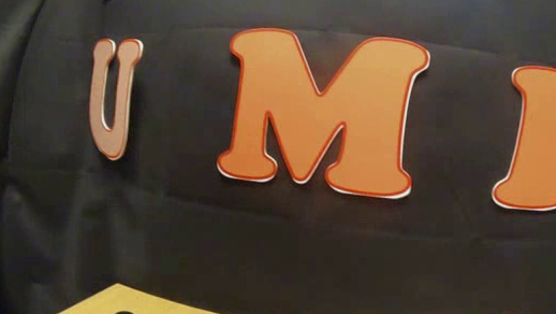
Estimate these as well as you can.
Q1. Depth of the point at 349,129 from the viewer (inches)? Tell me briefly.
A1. 20.7 inches, roughly.

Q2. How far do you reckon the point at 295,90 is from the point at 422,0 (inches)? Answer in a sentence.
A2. They're about 10.6 inches apart.

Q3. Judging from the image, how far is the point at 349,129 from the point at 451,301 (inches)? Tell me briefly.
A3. Straight line: 16.4 inches.

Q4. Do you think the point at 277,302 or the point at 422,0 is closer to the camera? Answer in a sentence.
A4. It looks like the point at 422,0 is nearer.

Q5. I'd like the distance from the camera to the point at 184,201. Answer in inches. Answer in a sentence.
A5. The camera is 25.3 inches from the point at 184,201.

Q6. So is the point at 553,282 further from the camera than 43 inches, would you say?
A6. nope

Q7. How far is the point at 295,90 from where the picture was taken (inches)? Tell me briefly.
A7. Roughly 21.3 inches from the viewpoint.

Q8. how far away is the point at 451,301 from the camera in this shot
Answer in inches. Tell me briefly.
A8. 21.1 inches, roughly.

